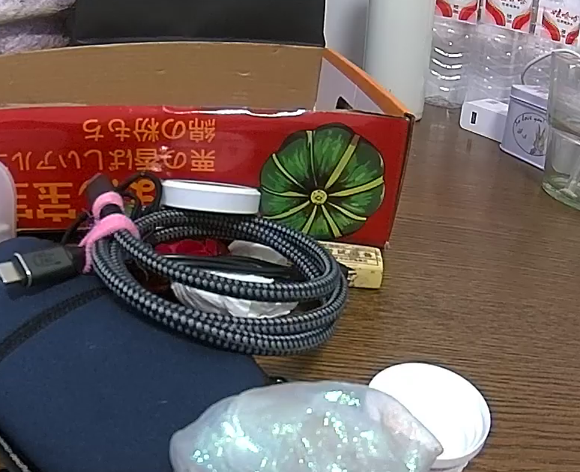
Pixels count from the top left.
Measured from the camera, the point at (394, 14) is 48.0 centimeters away.
The depth at the point at (547, 3) is 54.9 centimeters.
Measured in 3D, the distance from the point at (369, 240) to the point at (547, 3) is 46.9 centimeters.
Weighing the point at (366, 379) against the point at (117, 353) for camera distance, the nearer is the point at (117, 353).
Comparing the point at (369, 240) with the point at (357, 322), the nearer to the camera is the point at (357, 322).
